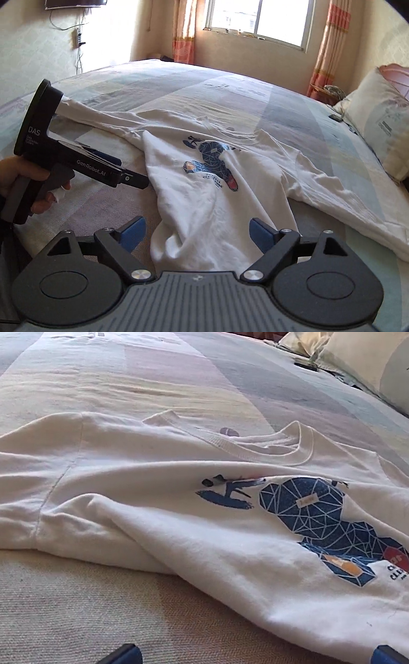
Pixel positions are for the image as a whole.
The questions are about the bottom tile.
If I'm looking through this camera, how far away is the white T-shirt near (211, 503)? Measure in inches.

10.5 in

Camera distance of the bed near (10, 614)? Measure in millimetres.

152 mm

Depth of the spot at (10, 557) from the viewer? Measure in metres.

0.181 m

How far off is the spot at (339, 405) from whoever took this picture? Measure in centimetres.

69.0 cm

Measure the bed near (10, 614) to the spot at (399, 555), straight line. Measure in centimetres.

25.3 cm

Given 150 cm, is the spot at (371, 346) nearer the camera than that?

yes

